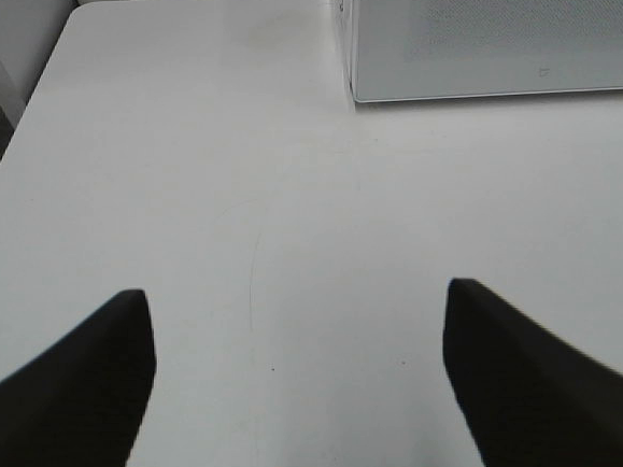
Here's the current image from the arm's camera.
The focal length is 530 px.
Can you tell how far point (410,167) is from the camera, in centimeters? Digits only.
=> 48.1
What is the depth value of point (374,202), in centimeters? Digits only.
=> 45.8
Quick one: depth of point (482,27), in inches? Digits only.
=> 17.7
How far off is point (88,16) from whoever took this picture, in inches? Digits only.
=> 26.3
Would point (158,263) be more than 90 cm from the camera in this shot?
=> No
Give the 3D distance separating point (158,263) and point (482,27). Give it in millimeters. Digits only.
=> 336
